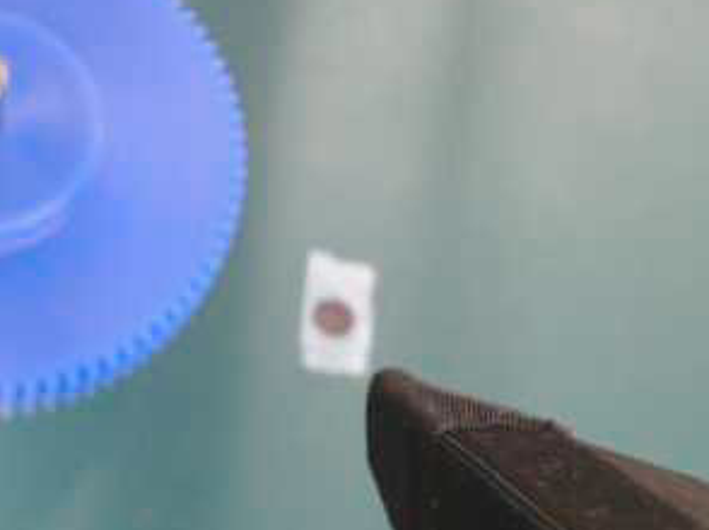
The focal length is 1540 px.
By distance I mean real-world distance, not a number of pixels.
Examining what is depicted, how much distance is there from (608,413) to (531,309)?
0.111 ft

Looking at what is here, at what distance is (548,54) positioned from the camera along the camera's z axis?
1.495 feet

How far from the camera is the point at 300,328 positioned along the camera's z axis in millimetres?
399

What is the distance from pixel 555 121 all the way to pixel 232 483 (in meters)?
0.145

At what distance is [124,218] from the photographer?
0.335m

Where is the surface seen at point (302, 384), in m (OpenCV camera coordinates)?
(-0.013, 0.031, 0.393)

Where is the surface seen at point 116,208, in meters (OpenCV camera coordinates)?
(-0.052, -0.013, 0.335)

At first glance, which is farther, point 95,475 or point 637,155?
point 637,155

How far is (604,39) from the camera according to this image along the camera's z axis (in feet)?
1.519

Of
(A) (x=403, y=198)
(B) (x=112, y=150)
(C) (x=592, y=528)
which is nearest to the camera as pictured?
(C) (x=592, y=528)

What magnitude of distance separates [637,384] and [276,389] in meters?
0.098

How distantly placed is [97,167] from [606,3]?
194 millimetres

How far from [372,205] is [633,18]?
0.107 metres

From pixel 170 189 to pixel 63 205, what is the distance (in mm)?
28

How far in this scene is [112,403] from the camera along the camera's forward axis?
0.378 metres

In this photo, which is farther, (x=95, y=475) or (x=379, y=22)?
(x=379, y=22)

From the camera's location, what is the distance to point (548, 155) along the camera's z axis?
1.446 feet

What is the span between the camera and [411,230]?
1.377 feet

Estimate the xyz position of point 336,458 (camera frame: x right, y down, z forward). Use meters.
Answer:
(-0.004, 0.049, 0.388)

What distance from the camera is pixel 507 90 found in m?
0.447

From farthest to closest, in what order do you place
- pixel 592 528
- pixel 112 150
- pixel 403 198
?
pixel 403 198, pixel 112 150, pixel 592 528

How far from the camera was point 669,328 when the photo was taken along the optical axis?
0.427 m

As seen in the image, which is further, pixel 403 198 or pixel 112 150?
pixel 403 198
